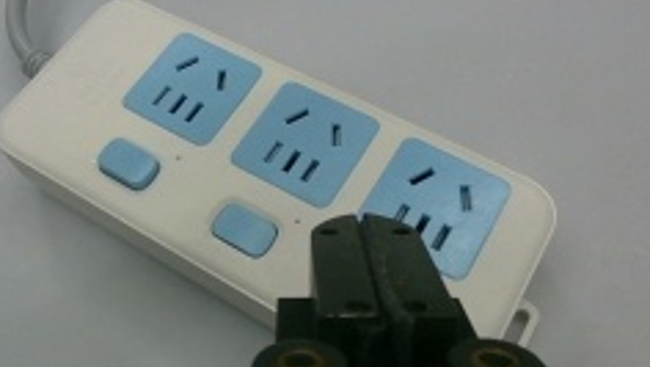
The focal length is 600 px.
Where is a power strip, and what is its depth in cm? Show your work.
Position in the image: (191, 142)
Endpoints: (222, 293), (319, 83)
Apparent size = √((319 - 222)² + (293 - 83)²) = 231 px
Real size ≈ 7.2 cm
Distance = focal length × real size / apparent size = 600 × 7.2 / 231 = 18.7 cm
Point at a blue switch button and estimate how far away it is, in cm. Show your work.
Position in the image: (243, 230)
Endpoints: (217, 216), (271, 243)
Apparent size = √((271 - 217)² + (243 - 216)²) = 60 px
Real size ≈ 1.8 cm
Distance = focal length × real size / apparent size = 600 × 1.8 / 60 = 18.0 cm
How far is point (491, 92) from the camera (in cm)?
21.9
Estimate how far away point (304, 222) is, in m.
0.168
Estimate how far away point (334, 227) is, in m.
0.123
